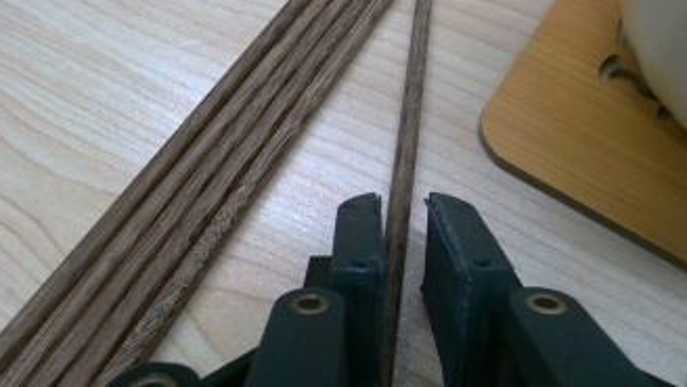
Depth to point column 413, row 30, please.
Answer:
The camera is 5.6 inches from point column 413, row 30.
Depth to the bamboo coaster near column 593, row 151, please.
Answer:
The camera is 4.7 inches from the bamboo coaster near column 593, row 151.
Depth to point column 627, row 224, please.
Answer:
The camera is 4.4 inches from point column 627, row 224.
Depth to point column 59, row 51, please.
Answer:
The camera is 5.8 inches from point column 59, row 51.
